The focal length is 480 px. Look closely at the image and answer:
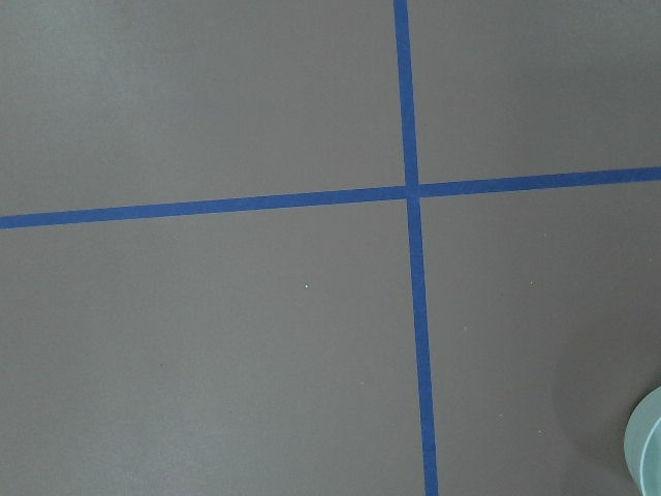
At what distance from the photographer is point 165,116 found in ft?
1.221

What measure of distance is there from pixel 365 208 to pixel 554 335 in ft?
0.559

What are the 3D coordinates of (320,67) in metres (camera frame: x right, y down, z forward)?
(-0.007, -0.137, 0.361)

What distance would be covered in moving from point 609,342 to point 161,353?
344 millimetres

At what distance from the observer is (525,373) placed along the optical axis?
361 mm

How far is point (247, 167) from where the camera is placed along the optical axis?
1.212 feet

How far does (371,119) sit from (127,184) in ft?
0.645

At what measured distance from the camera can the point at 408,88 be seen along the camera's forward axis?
35.7cm

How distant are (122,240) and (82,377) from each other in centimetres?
11.8

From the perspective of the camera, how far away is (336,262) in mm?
368

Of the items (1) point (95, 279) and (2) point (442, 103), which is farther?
(1) point (95, 279)

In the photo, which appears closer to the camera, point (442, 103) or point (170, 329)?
point (442, 103)

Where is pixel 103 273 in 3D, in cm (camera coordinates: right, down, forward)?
(-18.1, 1.9, 38.3)

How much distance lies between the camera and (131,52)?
372mm

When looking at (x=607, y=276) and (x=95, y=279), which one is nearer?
(x=607, y=276)

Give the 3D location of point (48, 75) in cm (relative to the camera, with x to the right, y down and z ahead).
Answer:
(-22.3, -13.8, 37.8)

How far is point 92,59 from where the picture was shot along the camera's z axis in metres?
0.374

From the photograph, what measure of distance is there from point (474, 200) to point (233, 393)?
0.238 metres

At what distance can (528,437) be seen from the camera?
0.363 metres

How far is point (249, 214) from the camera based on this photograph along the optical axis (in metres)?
0.371

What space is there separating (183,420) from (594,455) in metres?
0.319
